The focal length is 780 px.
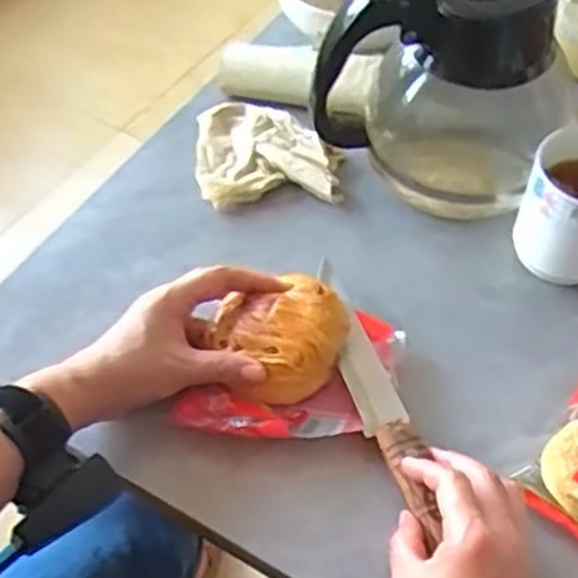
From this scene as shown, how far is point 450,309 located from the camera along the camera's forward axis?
582mm

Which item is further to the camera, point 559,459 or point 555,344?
point 555,344

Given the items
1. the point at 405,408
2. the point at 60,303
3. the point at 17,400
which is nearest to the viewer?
the point at 17,400

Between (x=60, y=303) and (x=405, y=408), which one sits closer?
(x=405, y=408)

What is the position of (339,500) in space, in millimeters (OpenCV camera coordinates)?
(33, 137, 488)

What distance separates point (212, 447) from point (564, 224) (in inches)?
10.90

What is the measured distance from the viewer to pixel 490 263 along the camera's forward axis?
1.975ft

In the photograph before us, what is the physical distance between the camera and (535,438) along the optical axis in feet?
1.678

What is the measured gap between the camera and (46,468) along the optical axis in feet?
1.463

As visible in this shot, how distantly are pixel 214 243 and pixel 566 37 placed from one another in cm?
33.8

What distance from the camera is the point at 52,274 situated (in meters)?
0.584

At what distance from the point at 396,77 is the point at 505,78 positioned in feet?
0.259

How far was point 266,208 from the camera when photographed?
636mm

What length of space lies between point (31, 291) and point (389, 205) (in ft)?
0.927

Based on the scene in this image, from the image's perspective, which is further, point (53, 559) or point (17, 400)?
point (53, 559)

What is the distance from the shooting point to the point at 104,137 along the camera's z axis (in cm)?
166.3

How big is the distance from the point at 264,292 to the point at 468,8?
8.82 inches

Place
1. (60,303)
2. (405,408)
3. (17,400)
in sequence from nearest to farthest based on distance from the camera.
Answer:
(17,400) → (405,408) → (60,303)

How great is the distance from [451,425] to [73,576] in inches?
11.20

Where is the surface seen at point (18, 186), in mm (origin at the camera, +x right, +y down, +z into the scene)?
(-542, -198, 1632)

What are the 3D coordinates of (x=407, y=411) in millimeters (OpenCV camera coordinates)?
(80, 83, 518)

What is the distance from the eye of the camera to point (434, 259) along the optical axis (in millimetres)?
610

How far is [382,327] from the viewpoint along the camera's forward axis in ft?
1.787
